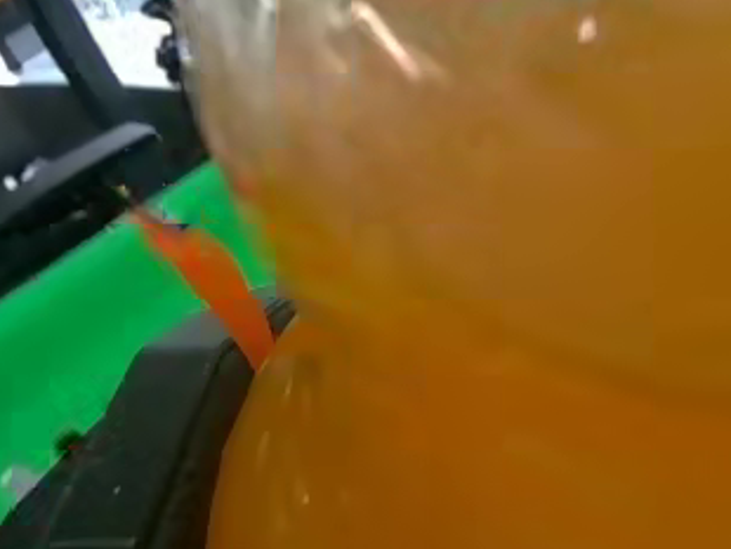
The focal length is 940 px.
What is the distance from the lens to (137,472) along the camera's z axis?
2.70 inches

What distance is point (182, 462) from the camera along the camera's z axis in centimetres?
6.7

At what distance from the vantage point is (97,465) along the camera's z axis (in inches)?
2.86

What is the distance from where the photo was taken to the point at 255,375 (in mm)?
72

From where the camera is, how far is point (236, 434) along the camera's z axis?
0.070 metres
